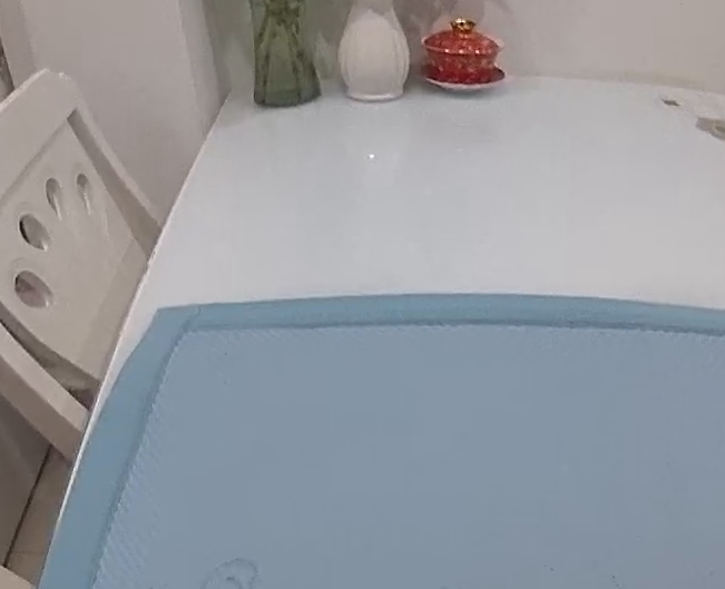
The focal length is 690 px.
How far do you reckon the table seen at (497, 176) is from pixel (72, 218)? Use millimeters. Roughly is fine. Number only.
431
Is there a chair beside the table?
Yes, on the left
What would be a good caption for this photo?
A white dining table with a blue mat in front and a few ornaments lined up at the back.
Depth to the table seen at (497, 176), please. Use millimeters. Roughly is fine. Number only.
704
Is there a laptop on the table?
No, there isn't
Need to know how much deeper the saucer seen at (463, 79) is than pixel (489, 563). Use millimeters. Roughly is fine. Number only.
561
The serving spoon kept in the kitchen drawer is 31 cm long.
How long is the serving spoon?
31 cm
